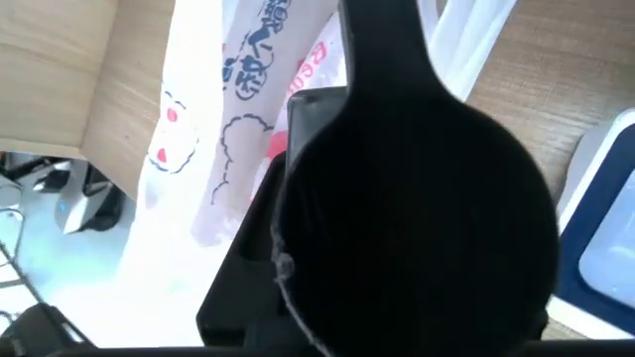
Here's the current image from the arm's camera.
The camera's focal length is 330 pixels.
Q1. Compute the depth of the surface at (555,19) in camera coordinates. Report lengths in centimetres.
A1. approx. 21.0 centimeters

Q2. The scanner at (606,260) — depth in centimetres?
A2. approx. 13.7 centimeters

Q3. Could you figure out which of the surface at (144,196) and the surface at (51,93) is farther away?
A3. the surface at (51,93)

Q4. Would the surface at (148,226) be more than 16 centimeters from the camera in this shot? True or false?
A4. true

